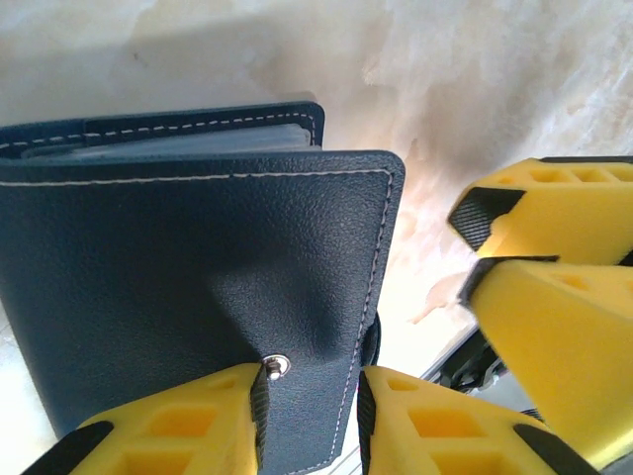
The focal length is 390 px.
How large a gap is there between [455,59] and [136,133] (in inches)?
4.20

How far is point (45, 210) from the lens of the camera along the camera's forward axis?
0.198 ft

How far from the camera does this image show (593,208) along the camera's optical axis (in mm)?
113

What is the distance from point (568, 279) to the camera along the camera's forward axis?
0.256ft

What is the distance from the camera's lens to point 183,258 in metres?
0.071

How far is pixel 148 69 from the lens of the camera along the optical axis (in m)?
0.077

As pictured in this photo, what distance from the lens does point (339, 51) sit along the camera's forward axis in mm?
102

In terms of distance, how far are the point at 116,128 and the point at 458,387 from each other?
12.38 inches

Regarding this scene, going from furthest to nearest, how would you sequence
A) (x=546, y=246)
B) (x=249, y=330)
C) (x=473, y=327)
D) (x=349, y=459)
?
(x=473, y=327), (x=349, y=459), (x=546, y=246), (x=249, y=330)

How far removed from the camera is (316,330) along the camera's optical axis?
0.299 feet

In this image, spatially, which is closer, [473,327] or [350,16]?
[350,16]

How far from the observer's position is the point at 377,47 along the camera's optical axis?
0.109 m

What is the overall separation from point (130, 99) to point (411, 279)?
14.7cm

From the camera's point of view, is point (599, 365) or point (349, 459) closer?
point (599, 365)

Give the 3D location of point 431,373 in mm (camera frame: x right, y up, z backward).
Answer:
(86, -94, -275)

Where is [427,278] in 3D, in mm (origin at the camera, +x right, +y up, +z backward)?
(60, -19, -197)

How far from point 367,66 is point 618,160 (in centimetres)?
8.9

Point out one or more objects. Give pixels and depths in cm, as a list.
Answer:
- card holder (188, 257): 7.2 cm
